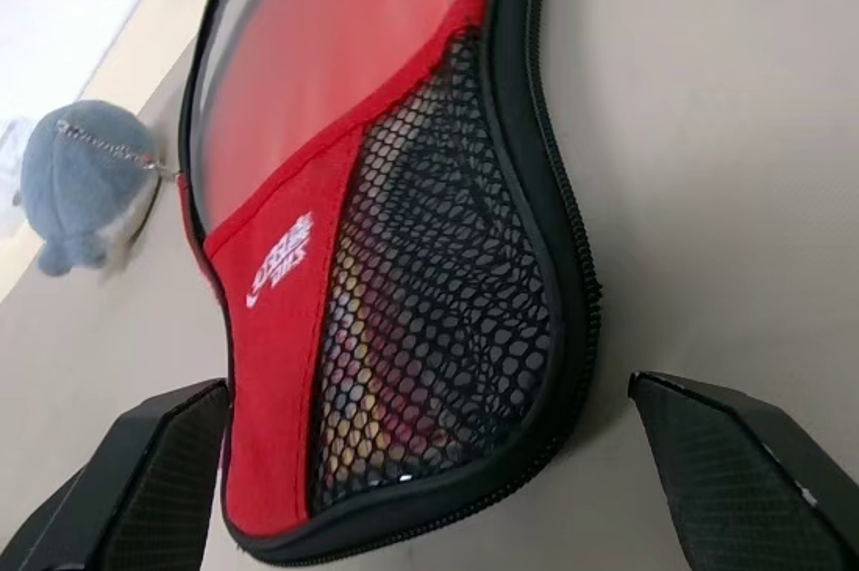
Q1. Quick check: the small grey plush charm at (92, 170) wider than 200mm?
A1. Nope

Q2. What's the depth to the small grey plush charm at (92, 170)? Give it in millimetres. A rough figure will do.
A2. 339mm

